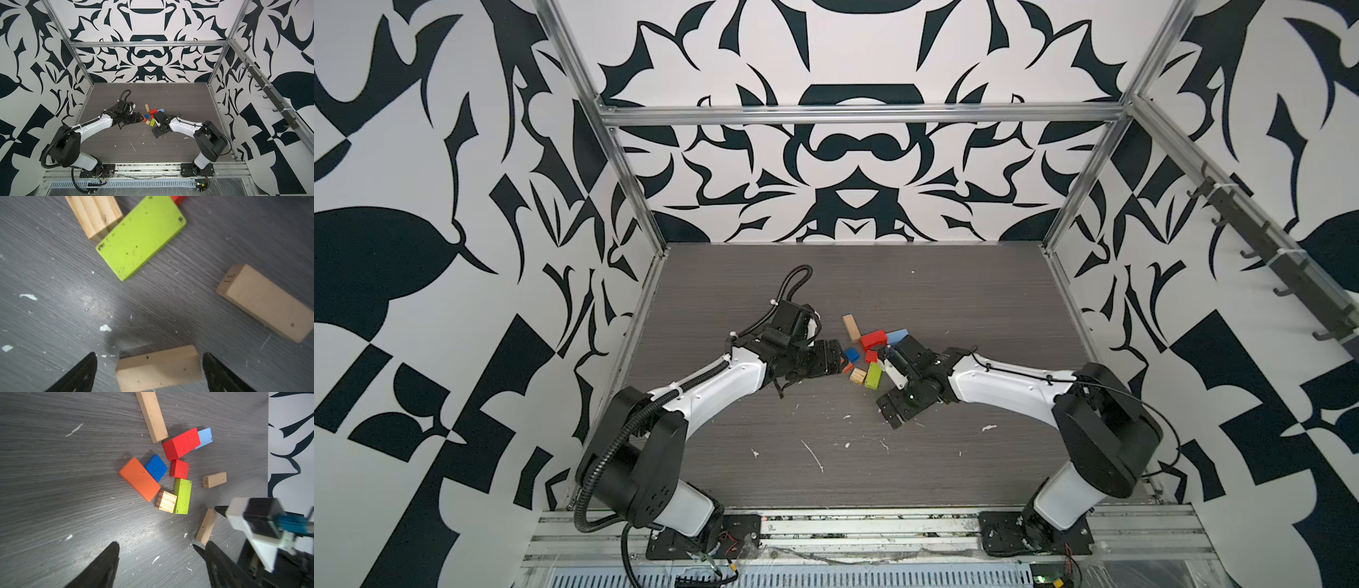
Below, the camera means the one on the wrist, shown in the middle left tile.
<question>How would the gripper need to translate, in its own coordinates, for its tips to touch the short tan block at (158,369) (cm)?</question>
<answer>right by 0.6 / down by 0.7 / back by 0.6</answer>
